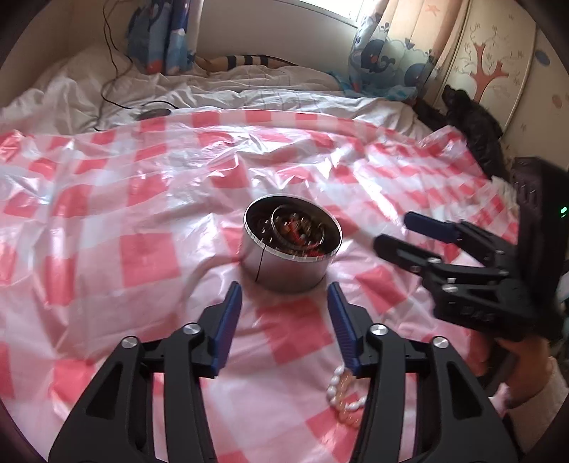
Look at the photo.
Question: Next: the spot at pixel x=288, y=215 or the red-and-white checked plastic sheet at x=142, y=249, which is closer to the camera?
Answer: the red-and-white checked plastic sheet at x=142, y=249

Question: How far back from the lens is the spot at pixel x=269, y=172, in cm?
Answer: 32.2 cm

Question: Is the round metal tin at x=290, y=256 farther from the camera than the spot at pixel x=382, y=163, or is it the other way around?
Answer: the spot at pixel x=382, y=163

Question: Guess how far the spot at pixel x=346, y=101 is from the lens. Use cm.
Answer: 63.1 cm

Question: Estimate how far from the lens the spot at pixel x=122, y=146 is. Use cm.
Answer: 30.3 cm

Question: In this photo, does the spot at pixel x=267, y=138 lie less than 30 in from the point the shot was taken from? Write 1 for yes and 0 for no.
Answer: 1

